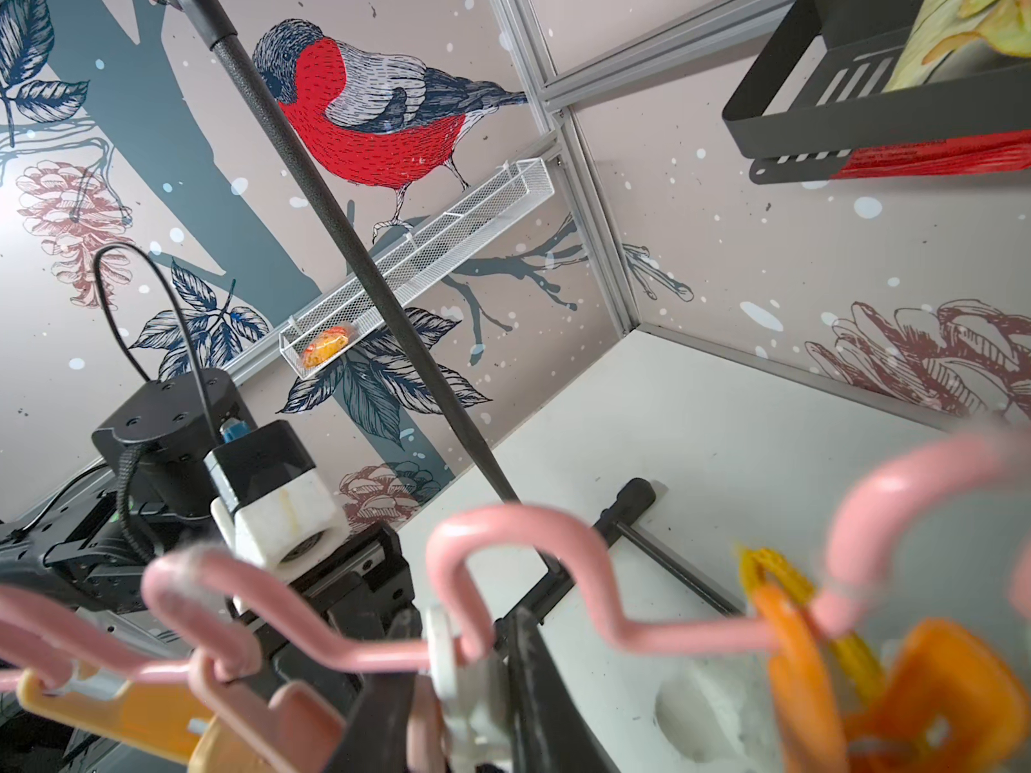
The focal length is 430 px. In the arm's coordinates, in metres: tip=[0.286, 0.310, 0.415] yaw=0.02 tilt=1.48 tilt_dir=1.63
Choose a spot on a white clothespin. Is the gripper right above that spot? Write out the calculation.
White clothespin: at (472, 690)
Spot straight below the gripper: (461, 630)
Gap right in the picture ~ 0.007 m
Gap up in the picture ~ -0.016 m
Picture right, in the arm's axes = (cos(yaw), sin(yaw)) = (cos(0.02), sin(0.02)) = (1.000, 0.020)
Picture up, in the arm's axes = (-sin(yaw), cos(yaw)) = (-0.020, 1.000)
Move = gap right * picture right + gap up * picture up = 0.007 * (1.000, 0.020) + (-0.016) * (-0.020, 1.000) = (0.007, -0.016) m
New position = tip + move = (0.286, 0.310) + (0.007, -0.016) = (0.293, 0.294) m
Distance to move = sqrt(0.007**2 + (-0.016)**2) = 0.017 m
Lined up (within 0.02 m)? 0.017 < 0.02, so yes
